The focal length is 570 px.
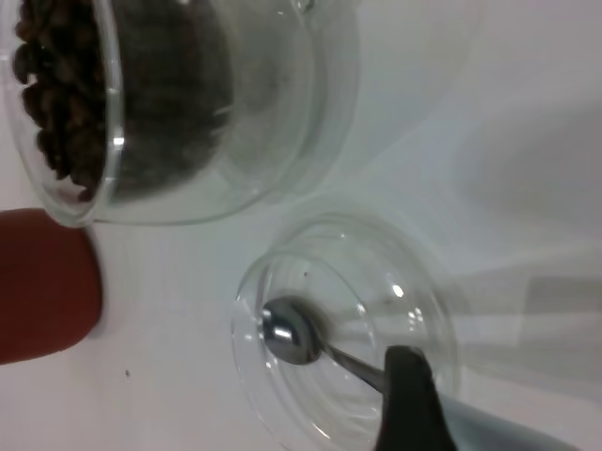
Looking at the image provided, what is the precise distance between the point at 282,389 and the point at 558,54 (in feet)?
0.54

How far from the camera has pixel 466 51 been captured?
0.501 feet

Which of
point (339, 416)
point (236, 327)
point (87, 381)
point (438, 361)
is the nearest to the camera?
point (438, 361)

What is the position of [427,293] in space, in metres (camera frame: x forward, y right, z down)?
(0.176, 0.040, 0.019)

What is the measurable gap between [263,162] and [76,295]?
179mm

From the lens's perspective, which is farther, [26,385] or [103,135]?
[26,385]

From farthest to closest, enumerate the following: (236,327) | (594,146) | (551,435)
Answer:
(236,327), (551,435), (594,146)

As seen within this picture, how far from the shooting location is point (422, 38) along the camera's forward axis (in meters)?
0.16

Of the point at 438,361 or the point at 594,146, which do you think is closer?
the point at 594,146

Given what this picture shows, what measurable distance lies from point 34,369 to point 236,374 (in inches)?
12.02

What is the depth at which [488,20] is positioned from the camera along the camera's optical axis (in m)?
0.15

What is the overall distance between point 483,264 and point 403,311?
34 millimetres

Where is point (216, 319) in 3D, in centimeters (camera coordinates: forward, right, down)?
(26.7, -3.7, 4.2)

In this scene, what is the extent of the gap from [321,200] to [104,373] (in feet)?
0.80

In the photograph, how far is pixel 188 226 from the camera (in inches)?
10.68

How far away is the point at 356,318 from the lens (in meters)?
0.20

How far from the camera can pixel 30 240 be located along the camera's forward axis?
33.2 centimetres

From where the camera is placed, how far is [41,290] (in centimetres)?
32.5

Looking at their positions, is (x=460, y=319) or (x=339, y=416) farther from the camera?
(x=339, y=416)

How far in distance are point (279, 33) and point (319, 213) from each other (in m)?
0.06

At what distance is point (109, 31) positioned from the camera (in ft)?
0.47

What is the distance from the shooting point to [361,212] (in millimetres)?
190

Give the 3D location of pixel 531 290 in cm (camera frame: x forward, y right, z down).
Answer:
(15.1, 6.2, 1.6)
